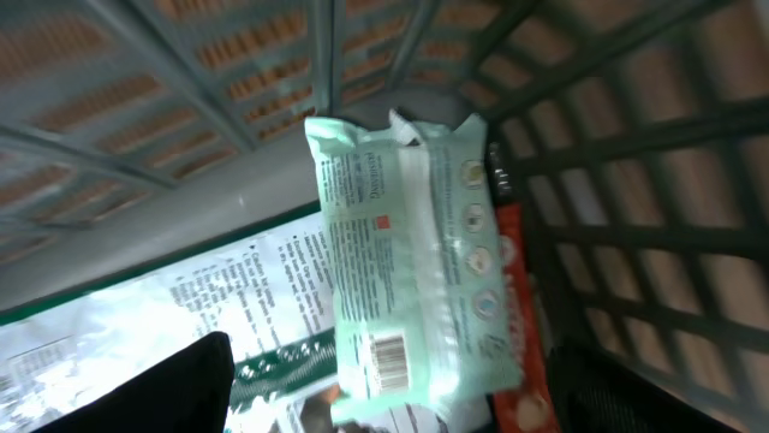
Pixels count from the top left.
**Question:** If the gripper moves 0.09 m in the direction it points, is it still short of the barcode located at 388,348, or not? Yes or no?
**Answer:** no

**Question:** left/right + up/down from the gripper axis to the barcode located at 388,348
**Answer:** 0.001 m to the right and 0.046 m down

